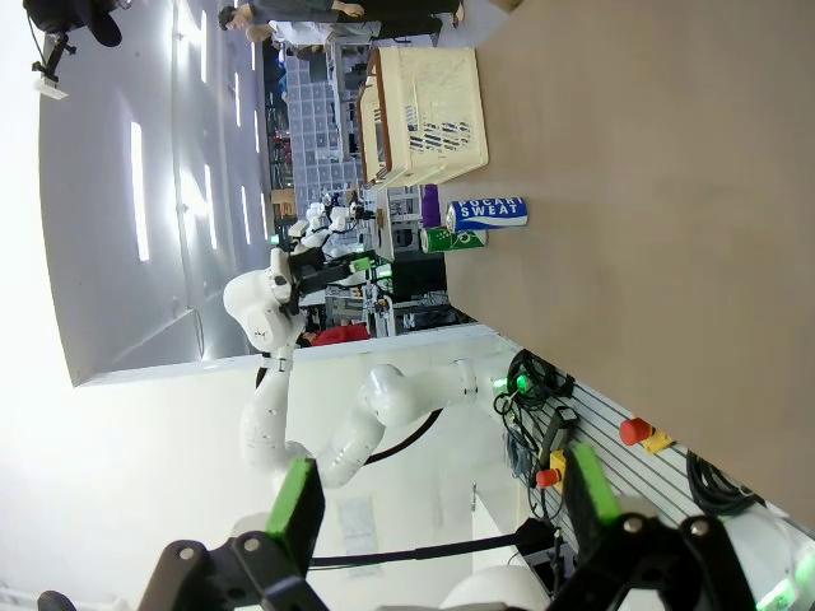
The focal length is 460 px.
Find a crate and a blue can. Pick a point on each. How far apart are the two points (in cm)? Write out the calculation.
Crate: pixel (420, 115), depth ≈ 82.6 cm
Blue can: pixel (493, 213), depth ≈ 72.2 cm
Gap in the image plane ≈ 24.6 cm
Depth gap = 82.6 - 72.2 = 10.4 cm
Total distance = sqrt(gap in the image plane^2 + depth gap^2) = sqrt(24.6^2 + 10.4^2) = 26.7 cm
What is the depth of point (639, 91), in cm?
41.8
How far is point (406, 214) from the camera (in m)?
3.685
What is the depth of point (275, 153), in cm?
658.5
